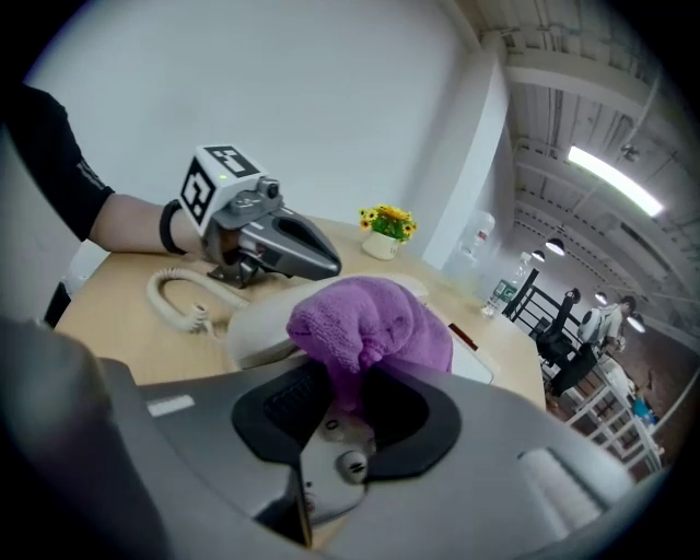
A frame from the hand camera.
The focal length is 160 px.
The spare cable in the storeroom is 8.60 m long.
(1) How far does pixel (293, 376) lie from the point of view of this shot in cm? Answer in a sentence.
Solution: It's about 6.7 centimetres away.
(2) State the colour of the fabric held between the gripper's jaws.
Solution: The fabric is purple.
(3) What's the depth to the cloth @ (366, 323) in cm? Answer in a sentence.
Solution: It's 8.8 centimetres away.
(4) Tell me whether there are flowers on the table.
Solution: Yes, there is a small pot of flowers on the table.
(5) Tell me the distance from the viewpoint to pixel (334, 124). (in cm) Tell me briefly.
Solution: Estimated at 61.6 centimetres.
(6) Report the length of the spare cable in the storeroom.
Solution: 8.60 m
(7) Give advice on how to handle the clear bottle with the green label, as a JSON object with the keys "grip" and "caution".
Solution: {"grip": "close the jaws gently around the middle of the bottle and keep it upright", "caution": "avoid squeezing hard, as the thin plastic can crumple"}
